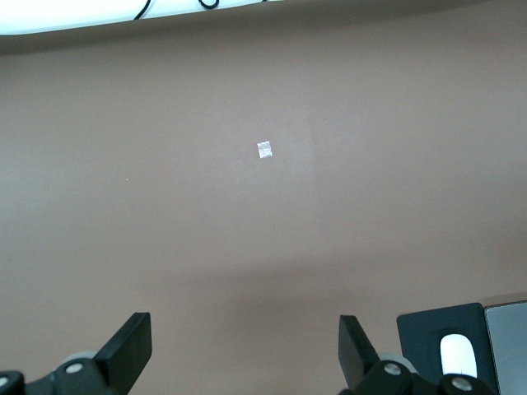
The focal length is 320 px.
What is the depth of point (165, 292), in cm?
63.1
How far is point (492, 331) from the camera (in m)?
0.584
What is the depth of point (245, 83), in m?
0.613
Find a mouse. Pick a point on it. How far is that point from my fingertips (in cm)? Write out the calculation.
Where the fingertips would meet: at (246, 321), depth ≈ 16.4 cm
Mouse: at (458, 358), depth ≈ 58.5 cm
Ahead = object depth - fingertip depth = 58.5 - 16.4 = 42.1 cm
Right of the fingertips ≈ 36.6 cm
Down from the fingertips ≈ 22.9 cm
Straight-line distance = √(ahead² + right² + down²) = √(42.1² + 36.6² + 22.9²) = 60.3 cm
